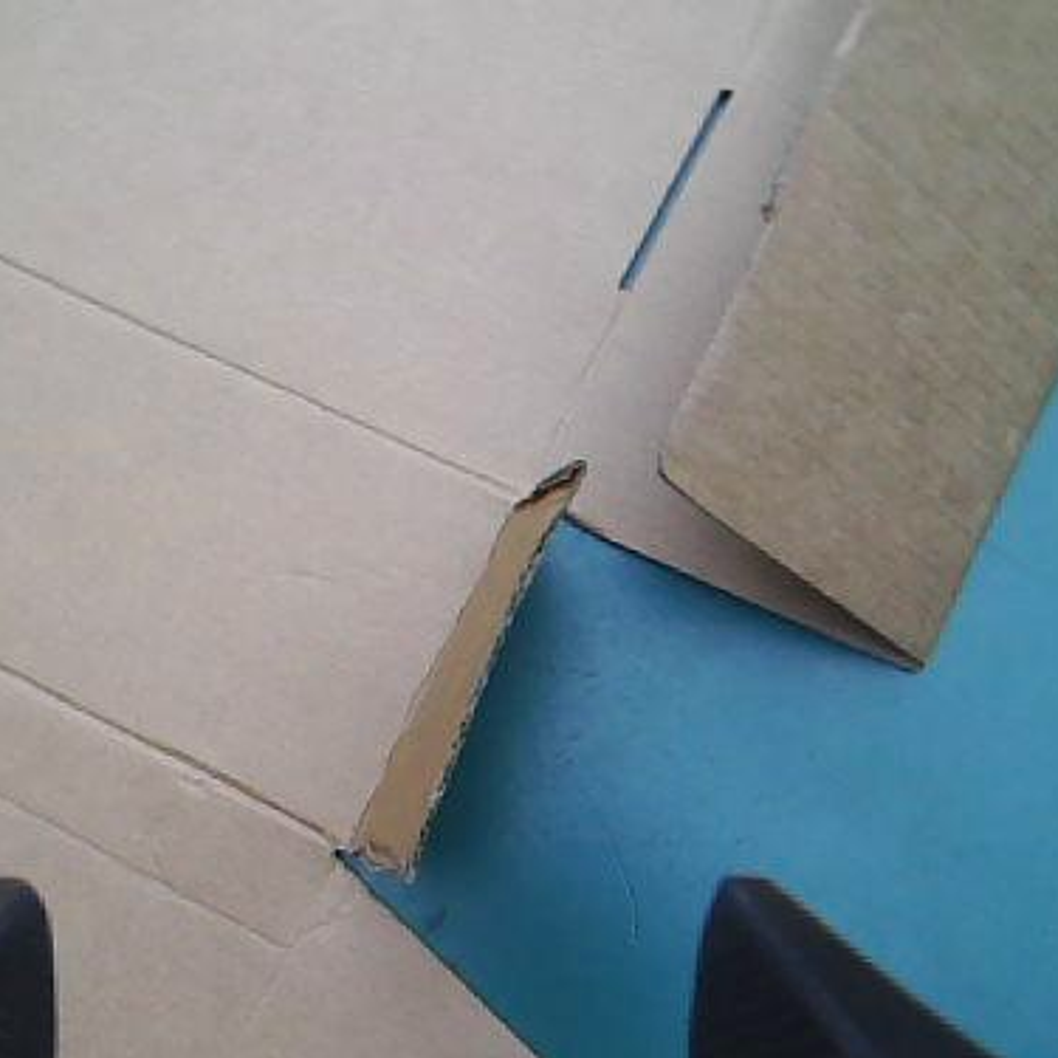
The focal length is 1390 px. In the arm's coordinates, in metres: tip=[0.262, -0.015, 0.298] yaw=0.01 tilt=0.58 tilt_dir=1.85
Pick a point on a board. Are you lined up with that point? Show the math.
Board: pixel (15, 424)
Going straight down, the gripper lands at: (504, 924)
Gap right in the image ≈ -0.131 m
Gap up in the image ≈ 0.129 m
Image right, in the arm's axes = (cos(yaw), sin(yaw)) = (cos(0.01), sin(0.01)) = (1.000, 0.010)
Image up, in the arm's axes = (-sin(yaw), cos(yaw)) = (-0.010, 1.000)
Move = gap right × image right + gap up × image up = -0.131 × (1.000, 0.010) + 0.129 × (-0.010, 1.000) = (-0.132, 0.128) m
Goal = tip + move = (0.262, -0.015) + (-0.132, 0.128) = (0.130, 0.113) m
Distance to move = √((-0.132)² + 0.128²) = 0.184 m
Lined up (within 0.02 m)? 0.184 ≥ 0.02, so no
